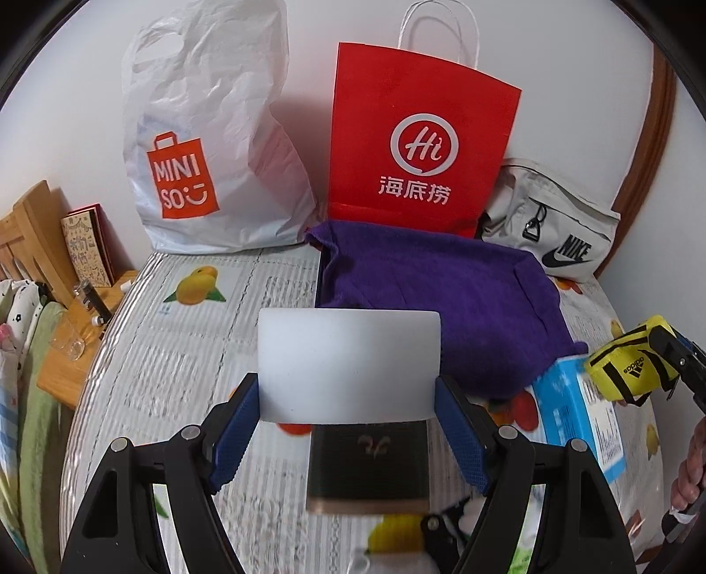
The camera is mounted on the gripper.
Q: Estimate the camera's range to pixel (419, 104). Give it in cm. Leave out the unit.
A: 23.9
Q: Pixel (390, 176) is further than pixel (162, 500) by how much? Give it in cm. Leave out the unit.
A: 17.0
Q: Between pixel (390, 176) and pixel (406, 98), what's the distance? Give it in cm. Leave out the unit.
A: 10.6
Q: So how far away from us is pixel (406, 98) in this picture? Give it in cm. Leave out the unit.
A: 23.5
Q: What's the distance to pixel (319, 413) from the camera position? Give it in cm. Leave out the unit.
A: 10.1
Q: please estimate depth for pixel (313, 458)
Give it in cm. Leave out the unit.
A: 15.1
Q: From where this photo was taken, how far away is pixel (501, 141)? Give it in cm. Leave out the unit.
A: 25.9
